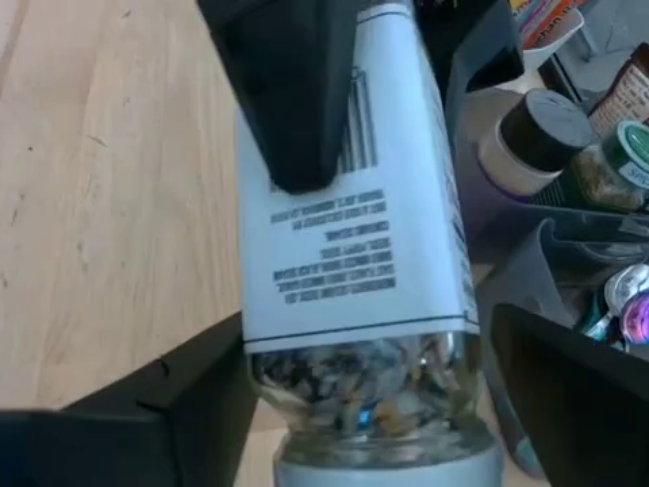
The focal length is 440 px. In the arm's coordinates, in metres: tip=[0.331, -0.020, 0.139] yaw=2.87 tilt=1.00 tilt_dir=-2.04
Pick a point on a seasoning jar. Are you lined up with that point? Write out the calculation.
Seasoning jar: at (540, 135)
Where the gripper would land if it went straight down: (279, 434)
Offset right in the image ≈ 0.107 m
Offset up in the image ≈ 0.131 m
Image right, in the arm's axes = (cos(yaw), sin(yaw)) = (cos(2.87), sin(2.87)) = (-0.963, 0.268)
Image up, in the arm's axes = (-sin(yaw), cos(yaw)) = (-0.268, -0.963)
Move = offset right × image right + offset up × image up = 0.107 × (-0.963, 0.268) + 0.131 × (-0.268, -0.963) = (-0.138, -0.097) m
Goal = tip + move = (0.331, -0.020) + (-0.138, -0.097) = (0.193, -0.117) m
Length of the move = √((-0.138)² + (-0.097)²) = 0.169 m
Lined up (within 0.02 m)? 0.169 ≥ 0.02, so no
